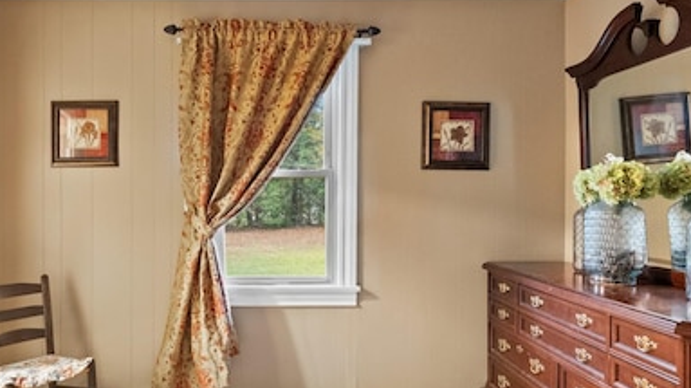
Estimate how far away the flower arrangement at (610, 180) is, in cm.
237.7
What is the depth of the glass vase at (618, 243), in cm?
248.6
